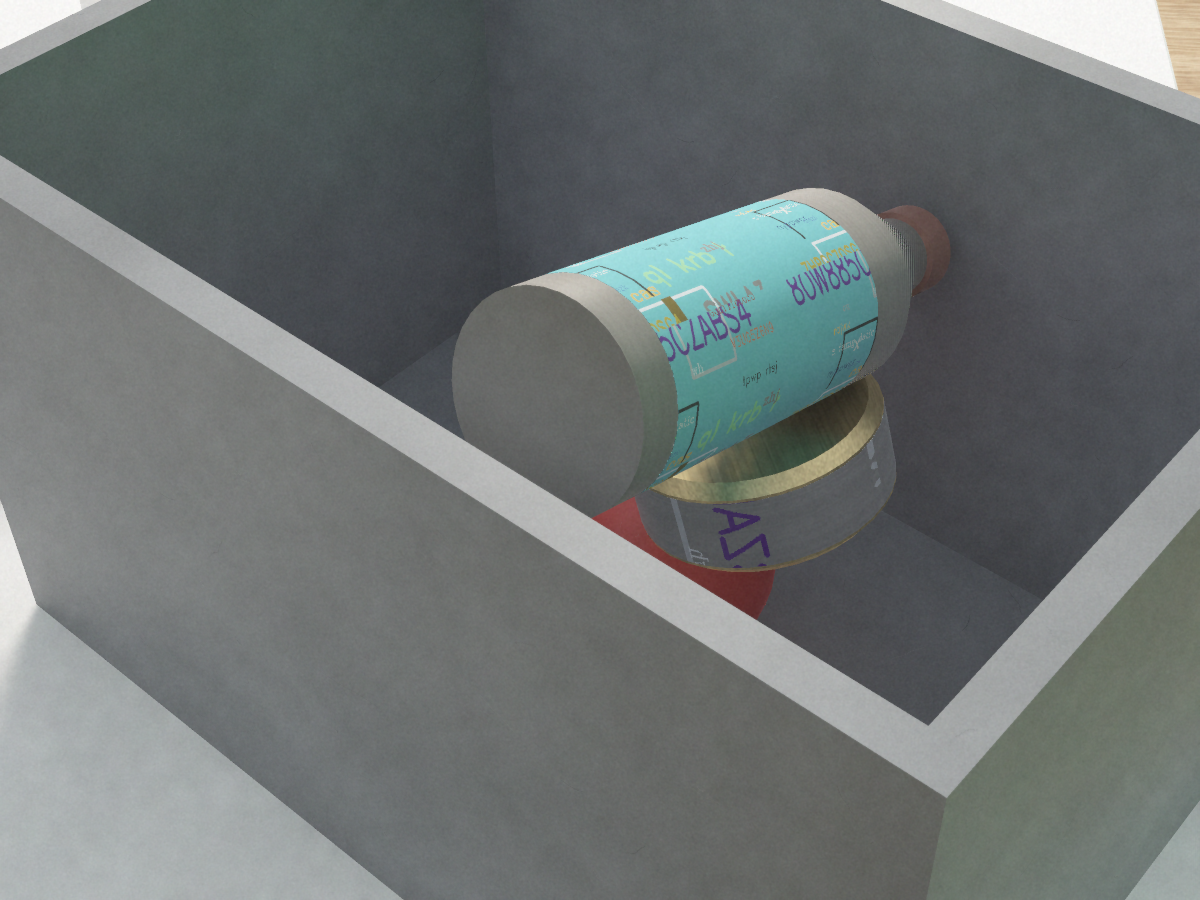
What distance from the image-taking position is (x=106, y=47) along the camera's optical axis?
578 millimetres

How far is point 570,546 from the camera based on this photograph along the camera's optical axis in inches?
15.89

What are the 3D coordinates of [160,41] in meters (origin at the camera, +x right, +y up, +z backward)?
(-0.145, 0.135, -0.594)

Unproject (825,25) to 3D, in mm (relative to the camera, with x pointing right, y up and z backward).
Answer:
(75, 141, -598)

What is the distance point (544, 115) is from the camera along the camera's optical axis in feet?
2.371

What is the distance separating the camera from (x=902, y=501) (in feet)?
2.305

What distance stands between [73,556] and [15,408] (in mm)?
66

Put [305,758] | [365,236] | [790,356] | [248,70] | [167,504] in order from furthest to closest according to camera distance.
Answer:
[365,236] → [248,70] → [305,758] → [167,504] → [790,356]

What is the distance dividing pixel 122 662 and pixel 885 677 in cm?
27.8

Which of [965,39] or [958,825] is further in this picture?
[965,39]

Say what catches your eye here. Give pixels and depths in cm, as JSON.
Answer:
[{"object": "bottle", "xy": [688, 341], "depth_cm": 46.0}]

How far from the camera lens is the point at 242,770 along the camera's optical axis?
0.630 meters

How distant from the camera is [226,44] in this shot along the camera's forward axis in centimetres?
61.7

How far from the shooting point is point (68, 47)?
1.858 ft

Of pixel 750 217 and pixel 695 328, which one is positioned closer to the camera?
pixel 695 328

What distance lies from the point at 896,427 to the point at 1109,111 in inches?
6.83

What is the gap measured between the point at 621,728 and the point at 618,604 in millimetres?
44

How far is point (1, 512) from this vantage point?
72.4cm
